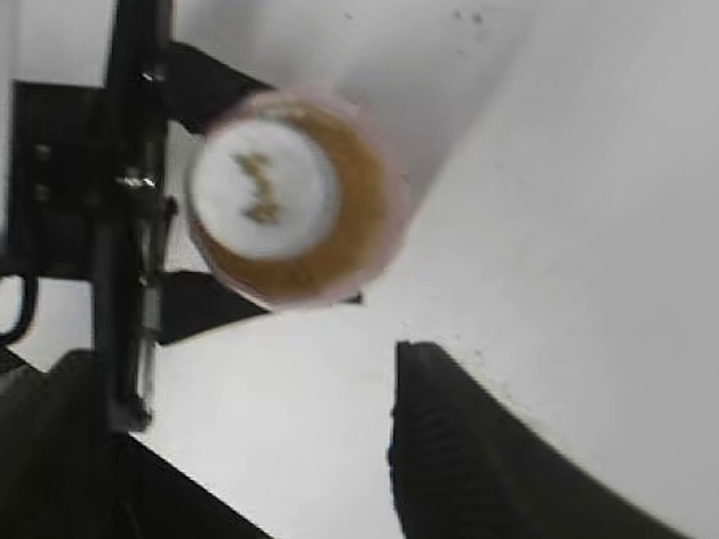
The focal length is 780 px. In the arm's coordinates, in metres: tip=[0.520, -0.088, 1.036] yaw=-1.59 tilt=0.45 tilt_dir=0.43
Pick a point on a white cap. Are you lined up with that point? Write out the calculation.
White cap: pixel (264, 194)
Where the gripper would land: (352, 277)
Gap right in the picture ≈ -0.005 m
Gap up in the picture ≈ 0.034 m
Picture right, in the arm's axes = (cos(yaw), sin(yaw)) = (cos(-1.59), sin(-1.59)) = (-0.019, -1.000)
Picture up, in the arm's axes = (-sin(yaw), cos(yaw)) = (1.000, -0.019)
Move = gap right × picture right + gap up × picture up = -0.005 × (-0.019, -1.000) + 0.034 × (1.000, -0.019) = (0.034, 0.004) m
New position = tip + move = (0.520, -0.088) + (0.034, 0.004) = (0.554, -0.084) m
Length of the move = √(0.034² + 0.004²) = 0.034 m
Lined up (within 0.02 m)? 0.034 ≥ 0.02, so no
